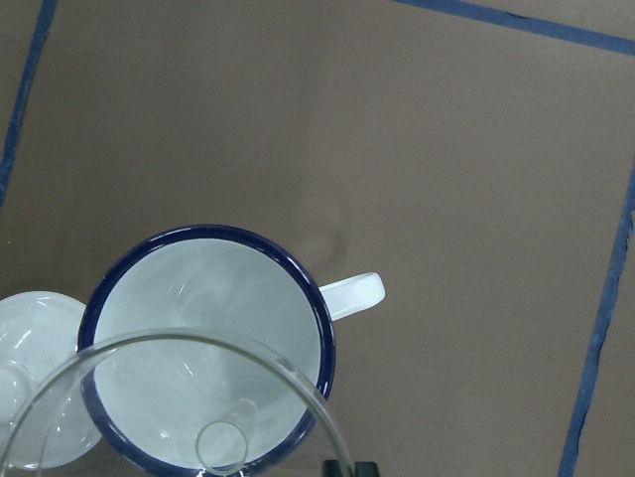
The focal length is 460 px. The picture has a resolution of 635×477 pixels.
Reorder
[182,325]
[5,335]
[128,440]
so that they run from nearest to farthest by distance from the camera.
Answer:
[128,440] < [182,325] < [5,335]

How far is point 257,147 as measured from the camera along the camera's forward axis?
29.9cm

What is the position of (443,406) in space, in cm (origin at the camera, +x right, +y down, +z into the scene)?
(7.9, 10.5, 29.2)

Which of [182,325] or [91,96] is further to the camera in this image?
[91,96]

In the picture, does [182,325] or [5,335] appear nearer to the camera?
[182,325]

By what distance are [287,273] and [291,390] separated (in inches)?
2.04

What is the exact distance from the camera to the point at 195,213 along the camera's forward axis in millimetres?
299

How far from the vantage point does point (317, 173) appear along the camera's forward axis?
0.976ft

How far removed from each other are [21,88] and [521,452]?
40.1 centimetres

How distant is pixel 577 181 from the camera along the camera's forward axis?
0.293 meters

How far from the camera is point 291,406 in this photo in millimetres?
206

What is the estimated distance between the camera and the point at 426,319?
29.3 cm

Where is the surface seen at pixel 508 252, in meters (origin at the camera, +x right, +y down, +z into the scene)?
(0.121, 0.007, 0.293)

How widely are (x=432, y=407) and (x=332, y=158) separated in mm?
170

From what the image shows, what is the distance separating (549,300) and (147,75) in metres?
0.297

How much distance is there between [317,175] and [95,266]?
0.513 ft

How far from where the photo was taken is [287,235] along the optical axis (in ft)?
0.974

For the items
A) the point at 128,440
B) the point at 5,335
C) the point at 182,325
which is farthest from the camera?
the point at 5,335

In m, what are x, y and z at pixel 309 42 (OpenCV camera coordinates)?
(-0.006, -0.129, 0.300)

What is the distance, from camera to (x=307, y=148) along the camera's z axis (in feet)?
0.978

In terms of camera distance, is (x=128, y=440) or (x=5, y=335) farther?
(x=5, y=335)

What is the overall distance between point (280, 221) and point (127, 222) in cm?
10.0

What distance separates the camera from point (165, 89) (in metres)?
0.302
